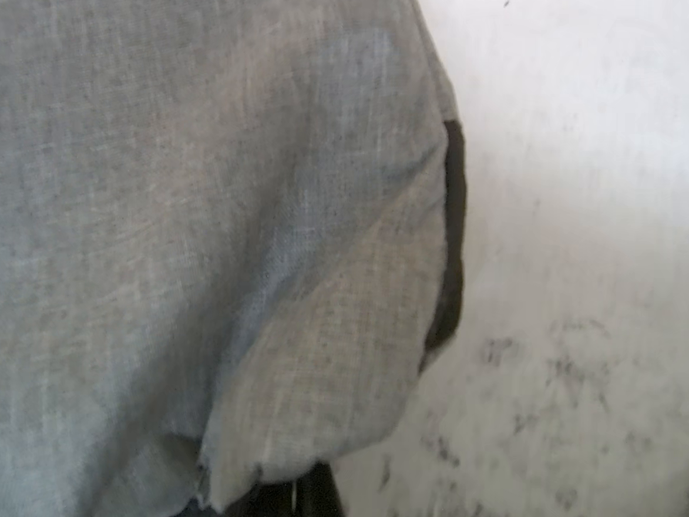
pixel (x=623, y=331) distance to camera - 5.6 in
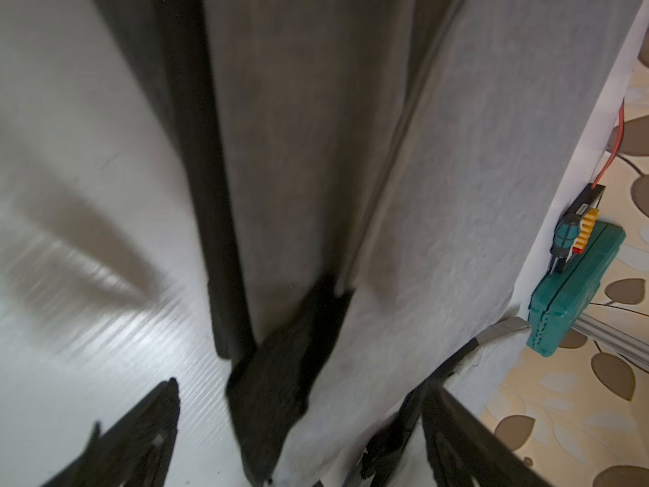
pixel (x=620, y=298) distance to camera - 25.7 in
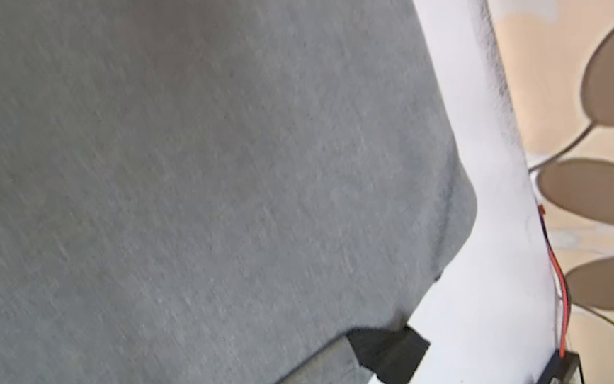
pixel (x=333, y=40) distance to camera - 10.4 in
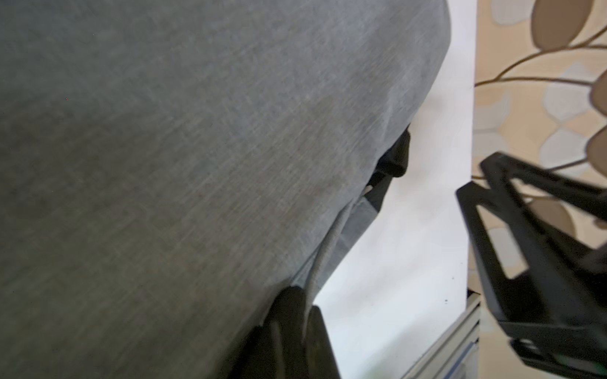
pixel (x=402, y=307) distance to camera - 10.4 in
